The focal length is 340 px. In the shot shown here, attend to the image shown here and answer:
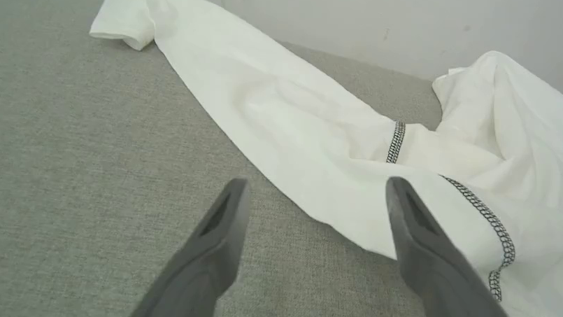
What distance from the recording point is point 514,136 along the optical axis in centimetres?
28.0

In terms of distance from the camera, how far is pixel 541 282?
0.201 metres

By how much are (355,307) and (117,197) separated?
0.147 metres

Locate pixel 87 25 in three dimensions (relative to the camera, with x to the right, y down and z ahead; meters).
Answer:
(-0.185, -0.128, 0.353)

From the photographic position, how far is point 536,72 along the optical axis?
56.5 cm

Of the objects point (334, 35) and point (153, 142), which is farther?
point (334, 35)

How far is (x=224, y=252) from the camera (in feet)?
0.275

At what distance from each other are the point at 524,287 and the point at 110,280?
0.241 metres

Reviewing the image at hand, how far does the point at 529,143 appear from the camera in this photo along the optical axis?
27.5 cm

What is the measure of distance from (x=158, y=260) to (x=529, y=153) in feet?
0.974

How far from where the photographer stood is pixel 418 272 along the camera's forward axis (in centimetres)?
7.8

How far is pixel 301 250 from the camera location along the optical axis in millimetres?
201

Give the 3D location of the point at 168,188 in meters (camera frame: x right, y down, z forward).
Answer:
(-0.067, 0.018, 0.217)

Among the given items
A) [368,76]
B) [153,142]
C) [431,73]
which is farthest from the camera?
[431,73]

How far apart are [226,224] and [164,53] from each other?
0.929 feet

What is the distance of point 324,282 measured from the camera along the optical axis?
0.190 metres

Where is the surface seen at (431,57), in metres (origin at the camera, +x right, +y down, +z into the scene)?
(0.266, -0.181, 0.578)

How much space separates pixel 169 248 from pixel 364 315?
11.0 cm

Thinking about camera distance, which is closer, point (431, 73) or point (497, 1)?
point (497, 1)

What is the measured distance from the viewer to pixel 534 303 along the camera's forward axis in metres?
0.193

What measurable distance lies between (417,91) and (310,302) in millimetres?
307

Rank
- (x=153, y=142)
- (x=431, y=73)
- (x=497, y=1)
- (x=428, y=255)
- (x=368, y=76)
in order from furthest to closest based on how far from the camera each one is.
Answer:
(x=431, y=73)
(x=497, y=1)
(x=368, y=76)
(x=153, y=142)
(x=428, y=255)

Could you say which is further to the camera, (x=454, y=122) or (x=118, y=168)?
(x=454, y=122)
